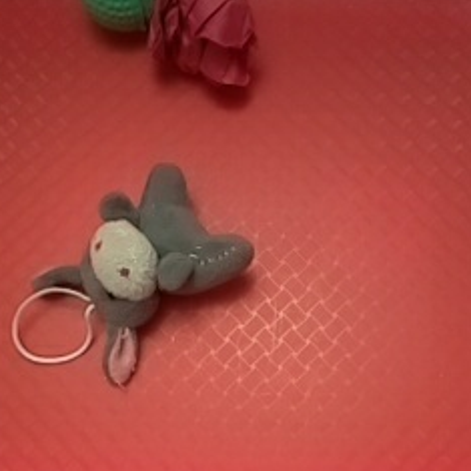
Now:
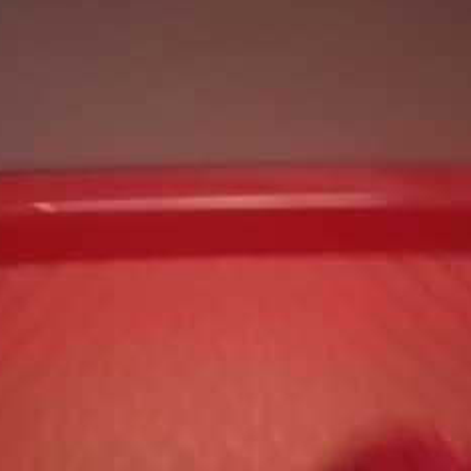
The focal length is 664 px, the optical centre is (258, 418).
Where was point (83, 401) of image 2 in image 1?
[70, 50]
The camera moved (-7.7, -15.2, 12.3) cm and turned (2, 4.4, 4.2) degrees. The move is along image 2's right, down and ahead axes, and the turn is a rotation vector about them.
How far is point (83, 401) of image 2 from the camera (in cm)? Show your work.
Same point in image 1: (70, 50)
Lens distortion: too large to triangulate
Estimated depth ≈ 18.2 cm
